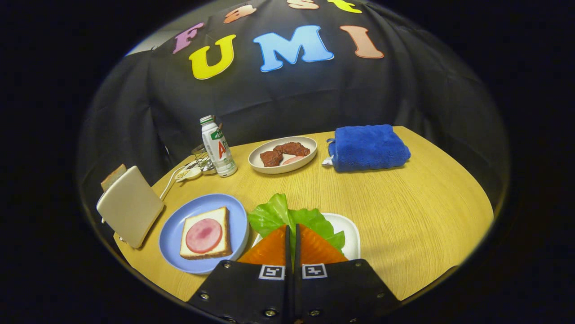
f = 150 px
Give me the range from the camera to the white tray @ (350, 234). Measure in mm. About 150mm.
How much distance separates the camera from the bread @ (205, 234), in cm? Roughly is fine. Maybe 18cm.
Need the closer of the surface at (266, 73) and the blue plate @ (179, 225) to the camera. the blue plate @ (179, 225)
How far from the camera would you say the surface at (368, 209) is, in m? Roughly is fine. It's roughly 0.20m from the lens.
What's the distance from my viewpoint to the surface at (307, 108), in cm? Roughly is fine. That's 64cm.
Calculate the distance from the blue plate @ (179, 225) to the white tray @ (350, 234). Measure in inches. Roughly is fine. approx 12in
